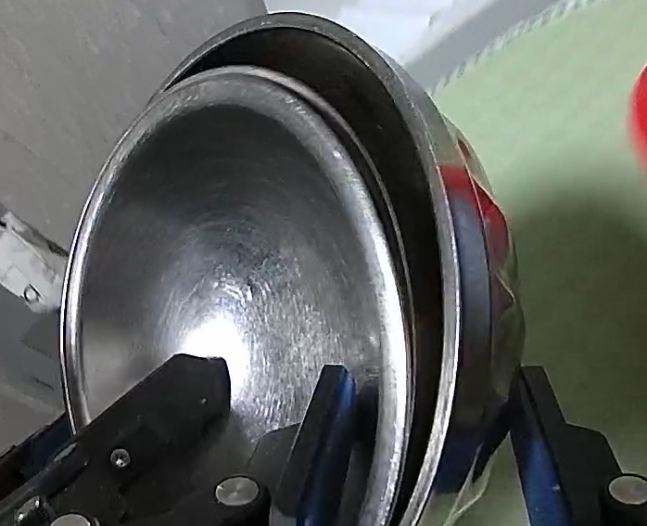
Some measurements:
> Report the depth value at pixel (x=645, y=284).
Seen from the camera, pixel (x=645, y=284) lies at a depth of 7.9 inches.
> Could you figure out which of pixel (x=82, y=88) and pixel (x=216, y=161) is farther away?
Seen from the camera, of pixel (x=82, y=88) and pixel (x=216, y=161) the further one is pixel (x=82, y=88).
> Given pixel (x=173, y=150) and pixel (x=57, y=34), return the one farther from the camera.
Seen from the camera, of pixel (x=173, y=150) and pixel (x=57, y=34) the further one is pixel (x=57, y=34).
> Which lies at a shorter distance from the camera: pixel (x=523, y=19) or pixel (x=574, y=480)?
Of the two, pixel (x=523, y=19) and pixel (x=574, y=480), the one nearest the camera is pixel (x=574, y=480).
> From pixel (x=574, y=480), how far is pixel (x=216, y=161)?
As the crow flies, pixel (x=574, y=480) to pixel (x=216, y=161) is 4.5 inches.
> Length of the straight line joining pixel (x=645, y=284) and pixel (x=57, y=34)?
Pixel (x=57, y=34) lies at a distance from pixel (x=645, y=284) of about 59.3 inches.
